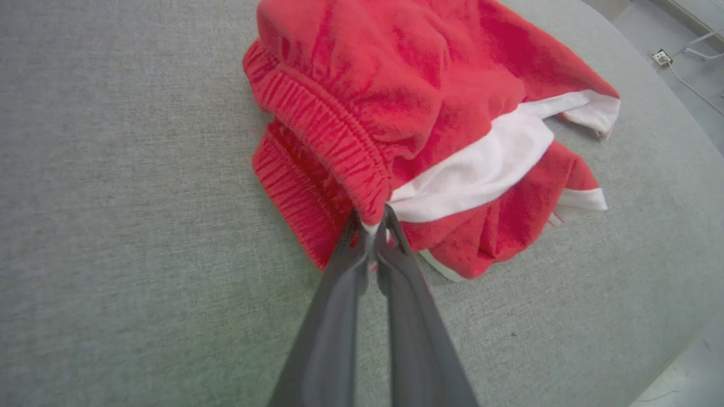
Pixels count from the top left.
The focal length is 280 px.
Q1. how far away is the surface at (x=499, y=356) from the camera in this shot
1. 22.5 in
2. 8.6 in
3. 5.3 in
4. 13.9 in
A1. 3

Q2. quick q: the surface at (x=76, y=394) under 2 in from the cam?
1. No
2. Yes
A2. 1

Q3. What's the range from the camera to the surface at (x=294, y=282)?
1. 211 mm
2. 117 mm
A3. 2

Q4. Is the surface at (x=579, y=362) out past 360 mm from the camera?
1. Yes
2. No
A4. 2

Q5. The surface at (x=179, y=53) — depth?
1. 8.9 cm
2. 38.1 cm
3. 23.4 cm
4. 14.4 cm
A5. 4

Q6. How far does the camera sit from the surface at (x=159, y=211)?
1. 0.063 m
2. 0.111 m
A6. 2

